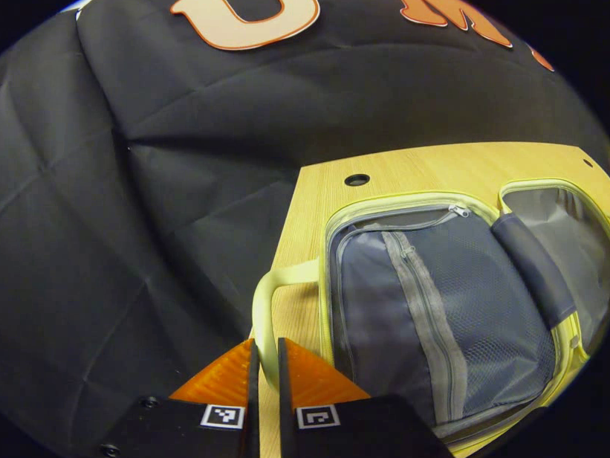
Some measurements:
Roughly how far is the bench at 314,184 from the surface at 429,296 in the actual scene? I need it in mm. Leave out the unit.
437

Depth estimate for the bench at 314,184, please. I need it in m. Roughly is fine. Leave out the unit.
0.59

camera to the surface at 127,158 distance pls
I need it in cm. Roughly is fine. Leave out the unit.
49

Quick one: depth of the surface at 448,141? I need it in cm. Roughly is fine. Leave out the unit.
55

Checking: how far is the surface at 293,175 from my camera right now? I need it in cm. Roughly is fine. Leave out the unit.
67

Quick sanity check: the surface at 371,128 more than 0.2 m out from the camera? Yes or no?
yes

